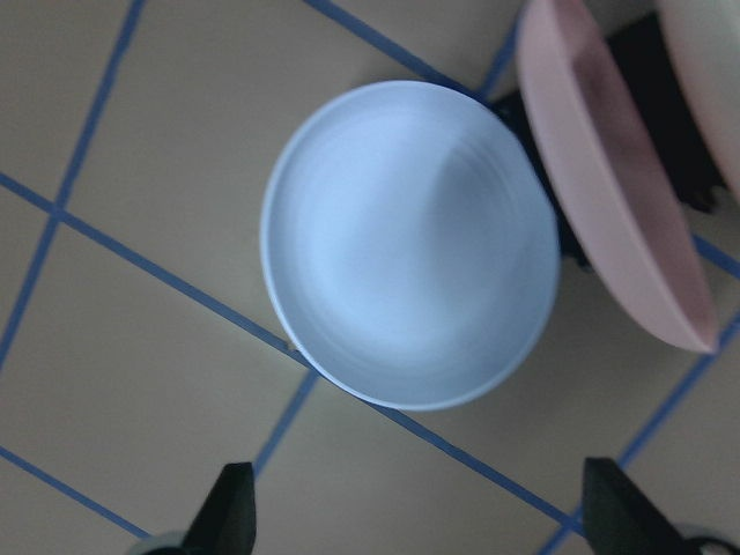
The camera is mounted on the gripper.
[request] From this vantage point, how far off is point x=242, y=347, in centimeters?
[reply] 42.9cm
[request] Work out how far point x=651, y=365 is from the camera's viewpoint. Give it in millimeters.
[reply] 379mm
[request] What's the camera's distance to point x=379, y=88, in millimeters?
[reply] 345mm
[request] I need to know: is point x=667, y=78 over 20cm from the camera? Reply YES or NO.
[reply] YES
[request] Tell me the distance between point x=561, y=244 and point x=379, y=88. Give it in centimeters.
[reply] 15.9cm
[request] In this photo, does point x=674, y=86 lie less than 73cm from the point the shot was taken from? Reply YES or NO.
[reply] YES
